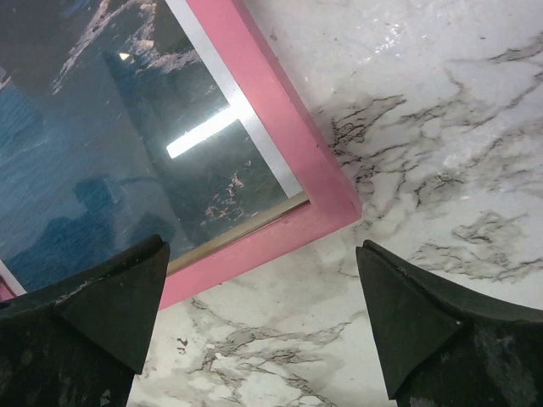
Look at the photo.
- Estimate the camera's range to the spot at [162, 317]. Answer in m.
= 0.277
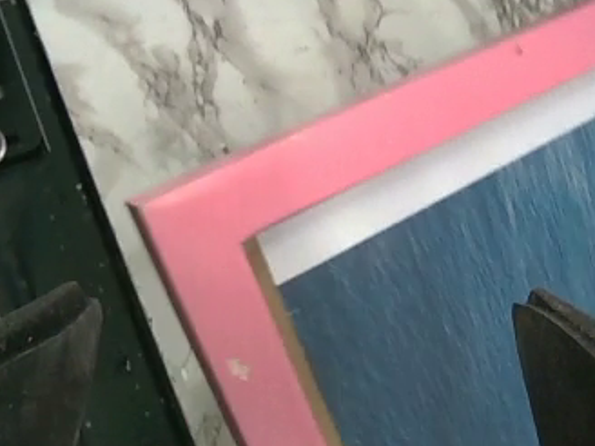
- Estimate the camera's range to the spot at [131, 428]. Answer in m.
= 0.340
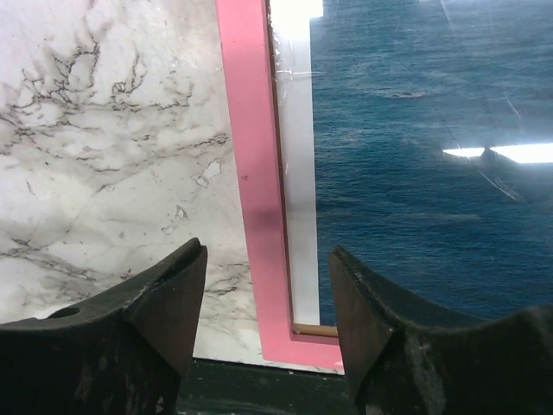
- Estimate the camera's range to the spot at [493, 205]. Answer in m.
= 0.156
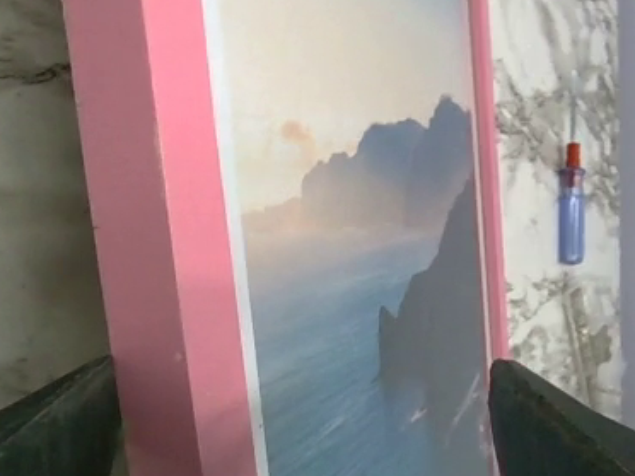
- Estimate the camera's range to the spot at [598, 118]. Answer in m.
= 0.667
